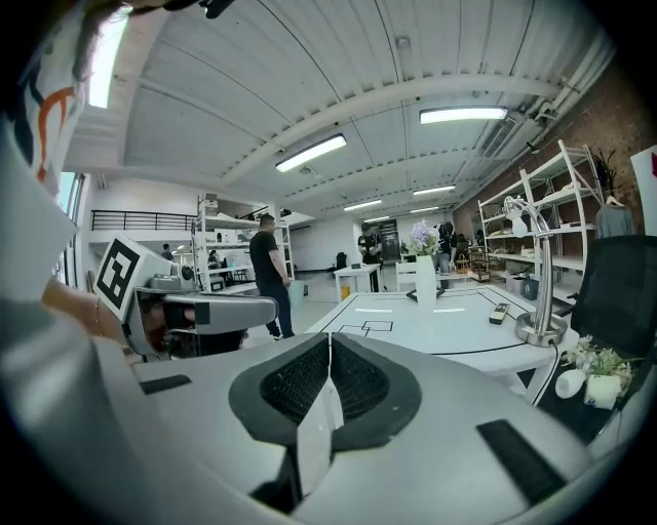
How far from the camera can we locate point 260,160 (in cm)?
219.6

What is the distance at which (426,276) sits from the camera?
1.585 ft

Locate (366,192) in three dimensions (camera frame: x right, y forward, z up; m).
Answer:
(1.157, 4.651, 2.079)

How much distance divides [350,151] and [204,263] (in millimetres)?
3122

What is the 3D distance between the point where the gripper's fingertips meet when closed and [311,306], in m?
3.35

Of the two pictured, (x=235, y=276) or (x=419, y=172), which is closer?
(x=419, y=172)

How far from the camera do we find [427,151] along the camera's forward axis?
251.1 cm

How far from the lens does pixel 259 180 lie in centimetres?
313.7

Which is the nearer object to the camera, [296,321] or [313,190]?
[296,321]

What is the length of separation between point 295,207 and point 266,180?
1726 mm

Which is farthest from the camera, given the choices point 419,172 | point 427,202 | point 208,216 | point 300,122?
point 427,202

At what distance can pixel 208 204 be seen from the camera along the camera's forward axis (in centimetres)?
221.7

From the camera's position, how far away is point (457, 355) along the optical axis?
25.9 cm

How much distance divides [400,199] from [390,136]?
3.16 meters

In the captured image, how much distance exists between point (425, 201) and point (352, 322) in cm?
604.1

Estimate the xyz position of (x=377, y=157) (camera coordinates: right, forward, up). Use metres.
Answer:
(0.959, 2.800, 2.062)

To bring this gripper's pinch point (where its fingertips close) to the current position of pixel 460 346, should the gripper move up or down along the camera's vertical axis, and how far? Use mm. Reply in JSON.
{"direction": "down", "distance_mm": 164}

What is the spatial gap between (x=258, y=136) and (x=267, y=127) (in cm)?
23.5

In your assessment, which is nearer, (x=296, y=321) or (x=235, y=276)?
(x=296, y=321)

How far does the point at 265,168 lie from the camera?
2.71m

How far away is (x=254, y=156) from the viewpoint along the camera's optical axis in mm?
2142

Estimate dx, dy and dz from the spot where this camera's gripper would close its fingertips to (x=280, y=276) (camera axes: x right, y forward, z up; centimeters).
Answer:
(-56.0, 160.6, -16.2)

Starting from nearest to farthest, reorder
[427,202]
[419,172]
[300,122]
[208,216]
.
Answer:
1. [300,122]
2. [208,216]
3. [419,172]
4. [427,202]

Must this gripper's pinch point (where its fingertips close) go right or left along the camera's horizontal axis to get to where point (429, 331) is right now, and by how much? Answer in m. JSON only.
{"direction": "right", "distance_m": 0.295}

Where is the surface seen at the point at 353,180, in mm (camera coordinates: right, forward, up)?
(597, 3757, 1986)

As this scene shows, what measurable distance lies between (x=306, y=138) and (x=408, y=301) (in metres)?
2.62

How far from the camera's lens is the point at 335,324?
21.08 inches
